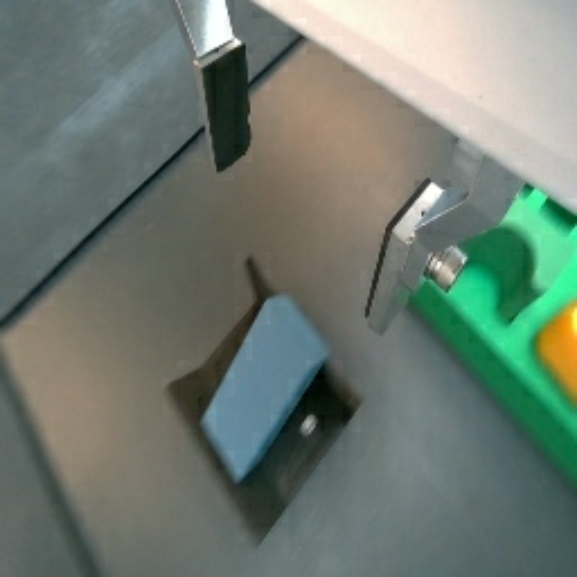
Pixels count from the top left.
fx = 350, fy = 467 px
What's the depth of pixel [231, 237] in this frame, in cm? 37 cm
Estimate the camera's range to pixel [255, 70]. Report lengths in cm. 42 cm
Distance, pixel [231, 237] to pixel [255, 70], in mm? 167 mm
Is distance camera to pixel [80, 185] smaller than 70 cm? yep
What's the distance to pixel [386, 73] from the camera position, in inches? 3 in
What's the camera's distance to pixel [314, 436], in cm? 30 cm
